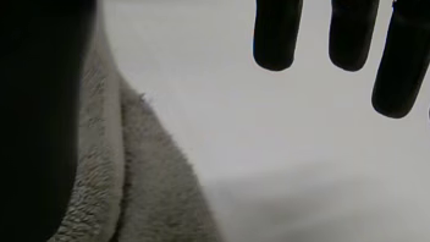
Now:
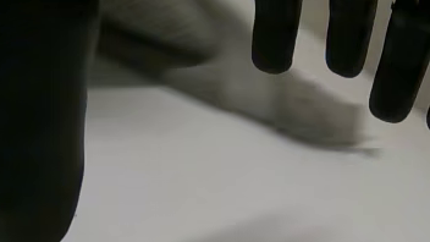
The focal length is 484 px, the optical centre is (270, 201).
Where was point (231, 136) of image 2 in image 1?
[384, 137]
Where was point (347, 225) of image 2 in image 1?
out of view
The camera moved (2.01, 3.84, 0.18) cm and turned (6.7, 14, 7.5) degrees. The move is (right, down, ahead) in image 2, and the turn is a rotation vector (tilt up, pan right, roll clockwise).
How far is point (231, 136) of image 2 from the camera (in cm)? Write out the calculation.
In image 1: (384, 137)
Lens distortion: small
With the camera's turn undone = (384, 137) rotated by (-6.7, -14, -7.5) degrees = (258, 189)
Shift in y = 189 - 136 = 53 px
Pixels from centre = 189 - 201 = -12 px
Depth = (focal length * move down - pixels from centre * move ahead) / shift = (484 * 3.84 - (-12) * 0.18) / 53 = (1858.56 - (-2.16)) / 53 = 1860.72 / 53 = 35.1 cm
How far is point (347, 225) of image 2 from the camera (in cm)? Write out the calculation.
In image 1: out of view, so can't triangulate
Estimated depth ~ 32.8 cm
